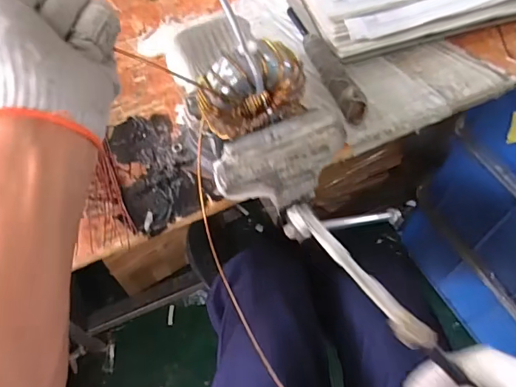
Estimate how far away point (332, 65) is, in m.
0.52
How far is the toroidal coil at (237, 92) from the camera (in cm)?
33.1
